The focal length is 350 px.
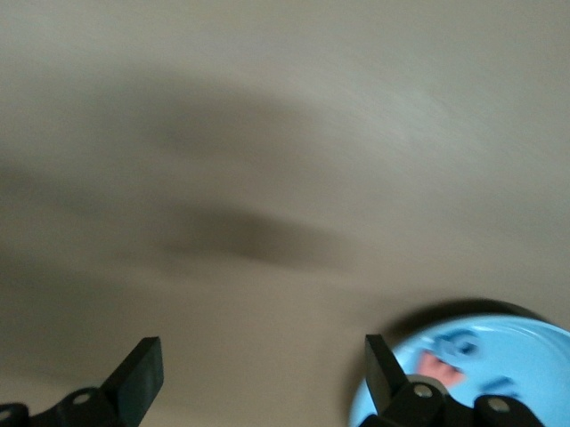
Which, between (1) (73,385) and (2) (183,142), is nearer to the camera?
(2) (183,142)

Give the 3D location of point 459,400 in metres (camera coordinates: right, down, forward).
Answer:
(0.140, 0.152, 0.279)

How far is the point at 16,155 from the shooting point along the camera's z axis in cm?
24.3

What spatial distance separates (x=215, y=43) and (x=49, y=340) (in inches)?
10.74

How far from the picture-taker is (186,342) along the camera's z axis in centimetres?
28.1

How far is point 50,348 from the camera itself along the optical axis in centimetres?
28.8

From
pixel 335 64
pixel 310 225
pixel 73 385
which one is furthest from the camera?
pixel 73 385

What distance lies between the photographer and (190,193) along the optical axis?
0.809 feet

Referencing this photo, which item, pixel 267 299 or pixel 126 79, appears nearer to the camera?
pixel 126 79

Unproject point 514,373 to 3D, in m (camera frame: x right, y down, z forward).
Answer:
(0.180, 0.126, 0.271)

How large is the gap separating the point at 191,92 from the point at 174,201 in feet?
0.25

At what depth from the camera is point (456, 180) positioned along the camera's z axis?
236 mm

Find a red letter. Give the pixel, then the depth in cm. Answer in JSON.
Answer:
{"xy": [436, 366], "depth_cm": 26.8}

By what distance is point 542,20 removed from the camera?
8.11 inches

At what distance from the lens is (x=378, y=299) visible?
0.26 m

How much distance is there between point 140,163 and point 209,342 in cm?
15.1

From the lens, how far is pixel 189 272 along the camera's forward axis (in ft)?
0.87

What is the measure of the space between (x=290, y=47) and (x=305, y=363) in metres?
0.24
